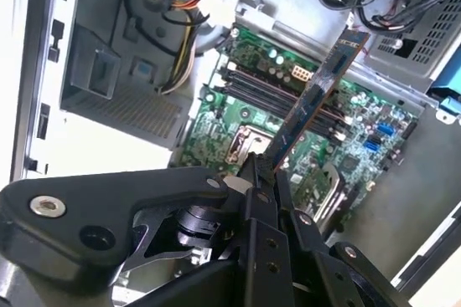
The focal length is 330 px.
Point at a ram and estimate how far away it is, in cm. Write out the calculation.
Pixel: (309, 104)
Edges: (270, 158), (357, 31)
Size in the image = √((357 − 270)² + (158 − 31)²) = 154 px
Physical size ≈ 6.8 cm
Distance = focal length × physical size / size in the image = 330 × 6.8 / 154 = 14.6 cm
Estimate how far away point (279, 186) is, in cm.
14.4
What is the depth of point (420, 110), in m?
0.396
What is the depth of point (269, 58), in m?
0.351
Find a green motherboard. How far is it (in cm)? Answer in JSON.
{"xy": [239, 133], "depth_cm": 39.0}
